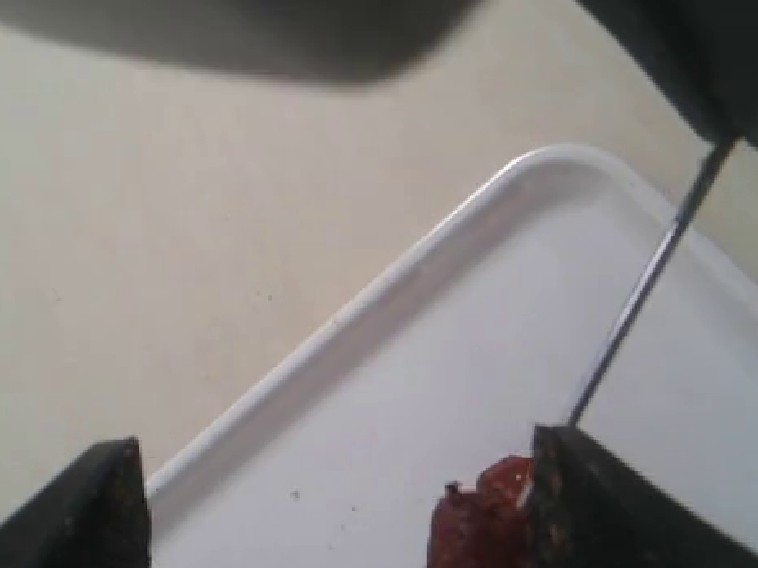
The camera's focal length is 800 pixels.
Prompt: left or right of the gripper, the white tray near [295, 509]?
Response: left

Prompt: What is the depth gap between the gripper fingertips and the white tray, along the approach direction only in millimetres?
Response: 157 millimeters

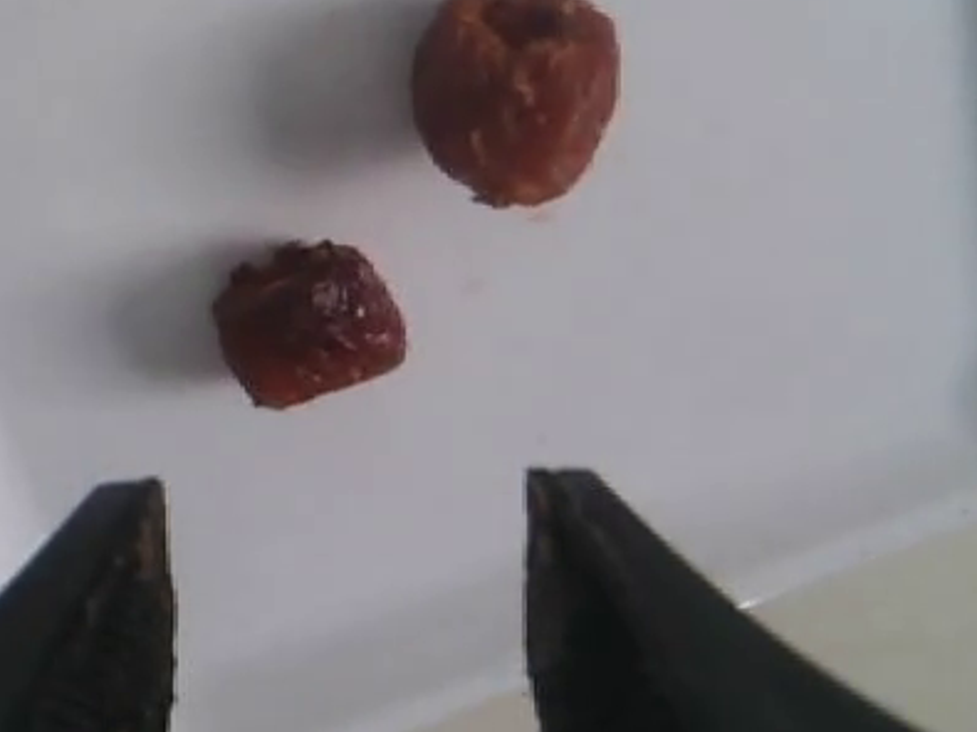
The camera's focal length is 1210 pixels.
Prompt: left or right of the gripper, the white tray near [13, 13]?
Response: left

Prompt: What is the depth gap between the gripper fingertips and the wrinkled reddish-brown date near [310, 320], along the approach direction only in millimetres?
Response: 47 millimeters

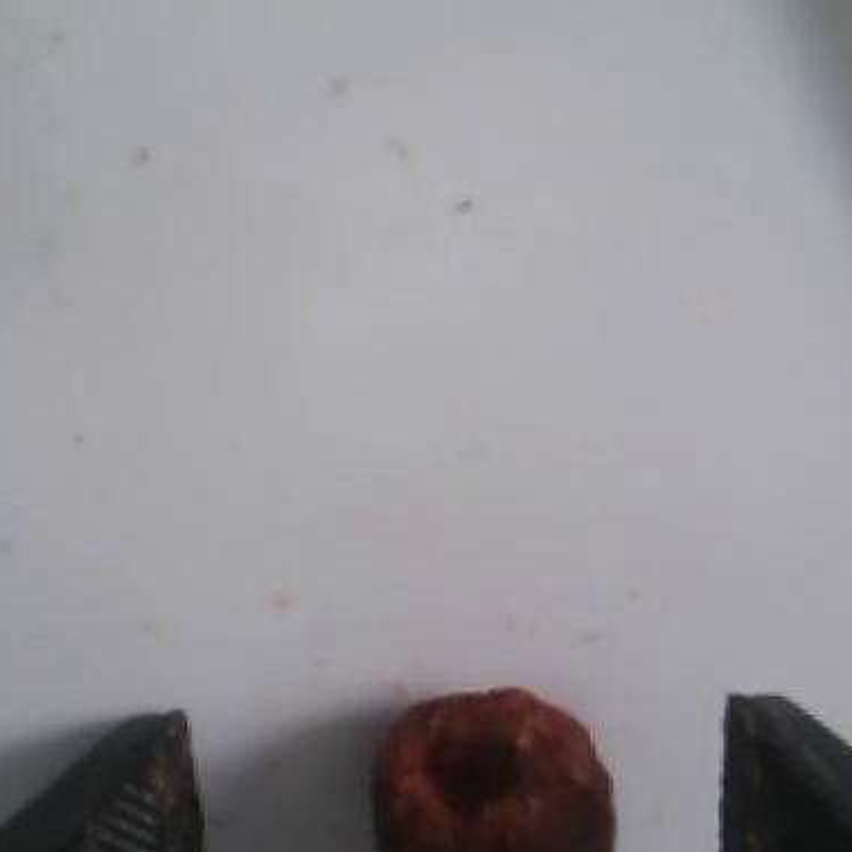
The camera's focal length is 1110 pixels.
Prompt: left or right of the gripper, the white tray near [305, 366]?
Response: left

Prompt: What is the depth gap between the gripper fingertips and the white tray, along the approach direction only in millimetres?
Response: 11 millimeters

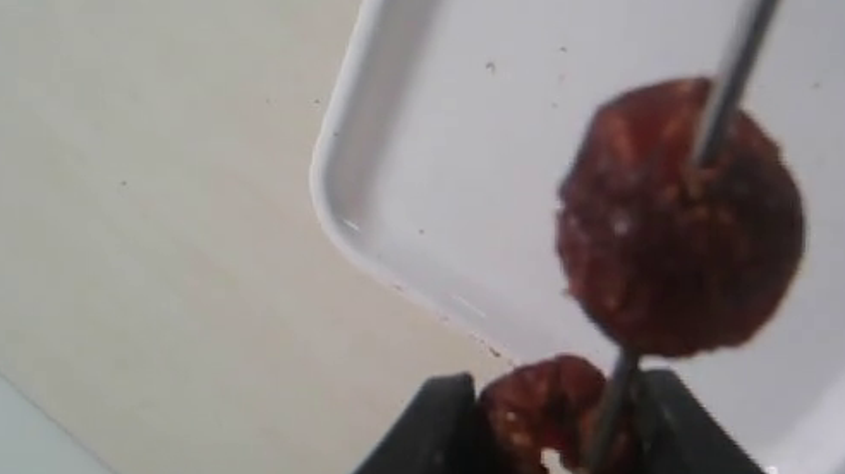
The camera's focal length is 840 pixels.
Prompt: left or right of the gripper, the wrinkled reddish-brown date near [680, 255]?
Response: right

